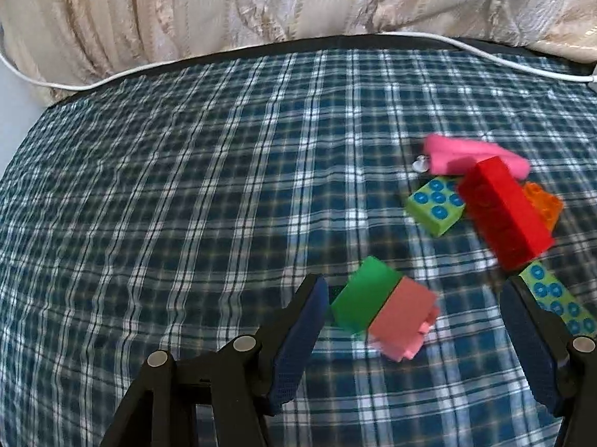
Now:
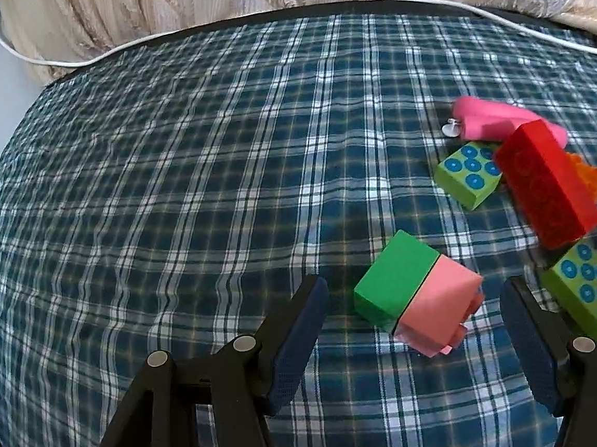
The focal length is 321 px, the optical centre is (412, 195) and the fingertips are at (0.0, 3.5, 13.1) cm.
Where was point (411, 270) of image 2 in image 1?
[379, 289]
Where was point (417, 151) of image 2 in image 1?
[391, 185]
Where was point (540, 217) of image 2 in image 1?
[497, 242]
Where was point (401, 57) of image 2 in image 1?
[381, 94]
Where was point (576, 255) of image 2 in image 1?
[530, 275]
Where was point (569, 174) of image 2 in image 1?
[523, 204]
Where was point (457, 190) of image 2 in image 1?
[424, 220]
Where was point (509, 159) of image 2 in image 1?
[470, 191]
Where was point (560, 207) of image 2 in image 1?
[514, 234]
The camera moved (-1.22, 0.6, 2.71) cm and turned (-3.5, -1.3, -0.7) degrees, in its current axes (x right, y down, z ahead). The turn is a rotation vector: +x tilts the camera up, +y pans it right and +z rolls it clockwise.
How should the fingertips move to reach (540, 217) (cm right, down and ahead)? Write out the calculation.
Match in image 1: (497, 242)
Lens distortion: too large to triangulate
Estimated depth ≈ 15.9 cm
Right of the camera ≈ 6.7 cm
Down from the camera ≈ 1.1 cm
From the fingertips = (right, down, depth) - fingertips = (6.7, 1.1, 15.9) - (0.0, 3.5, 13.1) = (6.7, -2.4, 2.8) cm
If I closed now, would that point be between the fingertips? no
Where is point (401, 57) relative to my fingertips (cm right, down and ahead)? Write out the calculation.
Match in image 1: (381, 94)
Lens distortion: too large to triangulate
Estimated depth ≈ 26.6 cm
Right of the camera ≈ -0.9 cm
Down from the camera ≈ -12.2 cm
From the fingertips = (right, down, depth) - fingertips = (-0.9, -12.2, 26.6) - (0.0, 3.5, 13.1) = (-0.9, -15.7, 13.5) cm
If I closed now, would that point be between the fingertips? no
